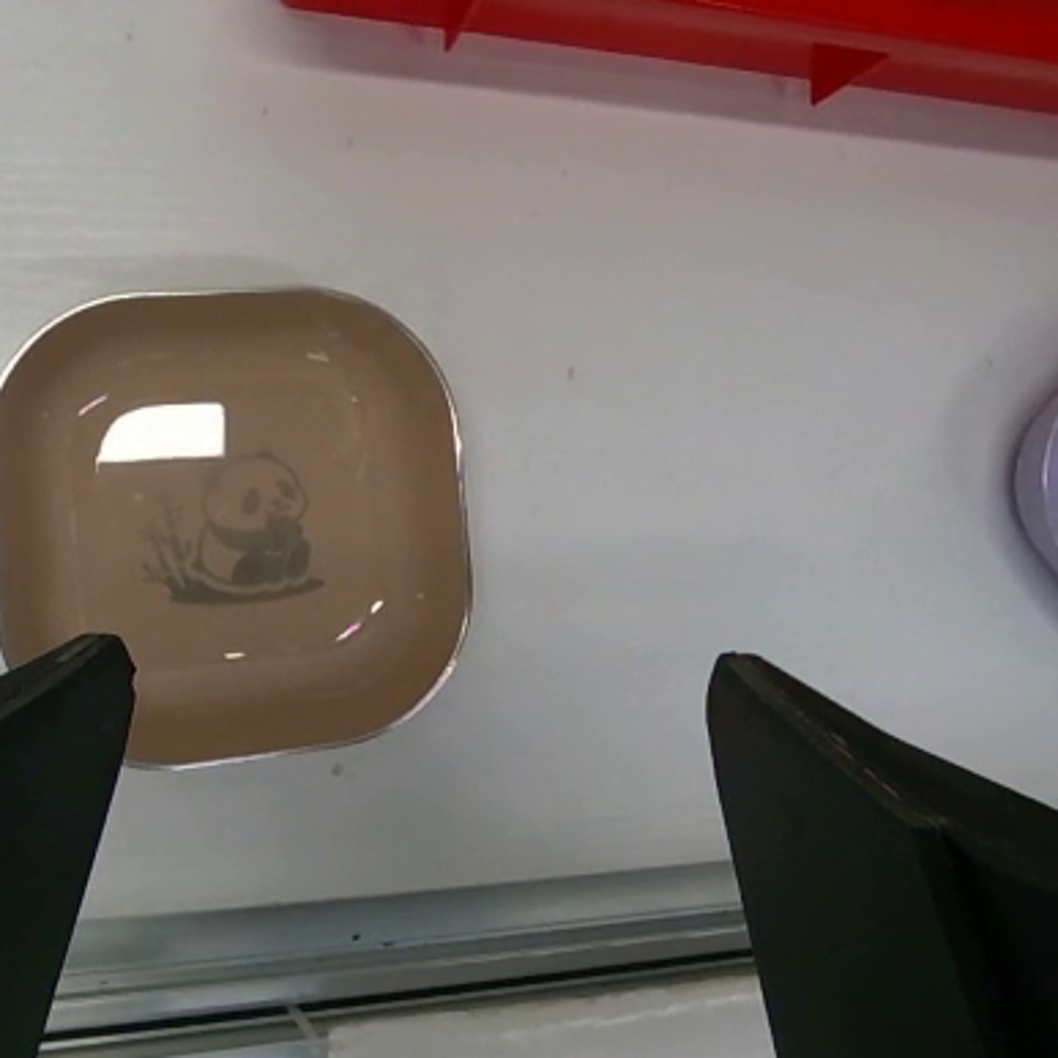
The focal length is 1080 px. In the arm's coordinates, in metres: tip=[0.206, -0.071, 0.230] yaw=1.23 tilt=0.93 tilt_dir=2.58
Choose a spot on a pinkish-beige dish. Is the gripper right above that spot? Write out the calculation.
Pinkish-beige dish: pixel (222, 474)
Going straight down, the gripper lands at: (259, 606)
Offset right in the image ≈ -0.012 m
Offset up in the image ≈ 0.043 m
Image right, in the arm's axes = (cos(yaw), sin(yaw)) = (cos(1.23), sin(1.23)) = (0.334, 0.942)
Image up, in the arm's axes = (-sin(yaw), cos(yaw)) = (-0.942, 0.334)
Move = offset right · image right + offset up · image up = -0.012 · (0.334, 0.942) + 0.043 · (-0.942, 0.334) = (-0.045, 0.003) m
Goal = tip + move = (0.206, -0.071) + (-0.045, 0.003) = (0.161, -0.068) m
Distance to move = √((-0.045)² + 0.003²) = 0.045 m
Lined up (within 0.02 m)? 0.045 ≥ 0.02, so no
